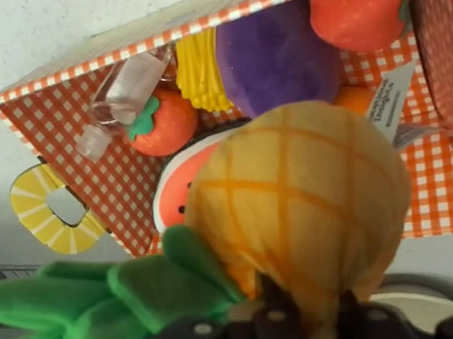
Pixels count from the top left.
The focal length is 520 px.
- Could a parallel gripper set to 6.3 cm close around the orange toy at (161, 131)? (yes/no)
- yes
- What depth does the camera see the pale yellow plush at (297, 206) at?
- 14.7 cm
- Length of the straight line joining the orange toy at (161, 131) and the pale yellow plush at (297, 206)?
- 24.3 cm
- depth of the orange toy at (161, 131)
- 37.6 cm
